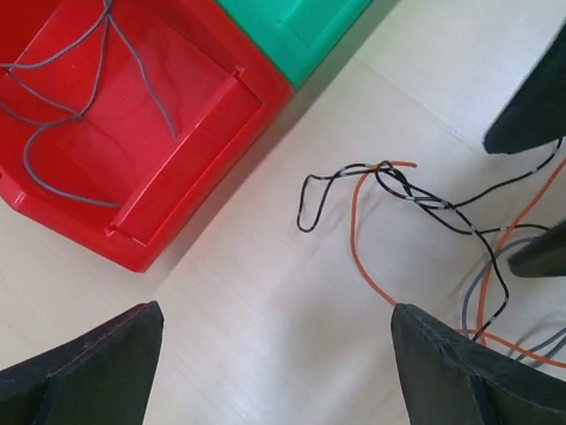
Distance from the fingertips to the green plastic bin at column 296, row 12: 14 cm.
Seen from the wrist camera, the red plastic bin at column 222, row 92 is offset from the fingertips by 3 cm left.
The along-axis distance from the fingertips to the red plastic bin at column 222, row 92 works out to 11 cm.
